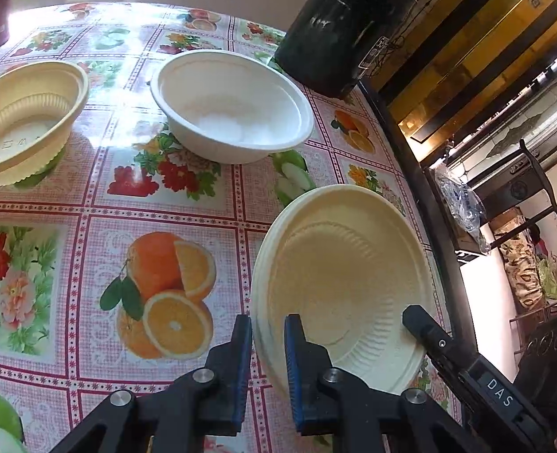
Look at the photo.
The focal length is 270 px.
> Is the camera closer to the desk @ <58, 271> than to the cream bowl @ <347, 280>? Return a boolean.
true
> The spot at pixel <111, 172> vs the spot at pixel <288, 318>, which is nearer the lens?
The spot at pixel <111, 172> and the spot at pixel <288, 318> differ in depth, and the closer of them is the spot at pixel <288, 318>.
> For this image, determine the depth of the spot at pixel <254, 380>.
Along the camera's viewing axis, the spot at pixel <254, 380> is 165mm out.
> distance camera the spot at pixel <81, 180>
The camera is separated from the spot at pixel <81, 180> by 175mm.
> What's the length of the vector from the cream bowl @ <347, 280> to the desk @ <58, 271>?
The vector from the cream bowl @ <347, 280> to the desk @ <58, 271> has a length of 207mm.
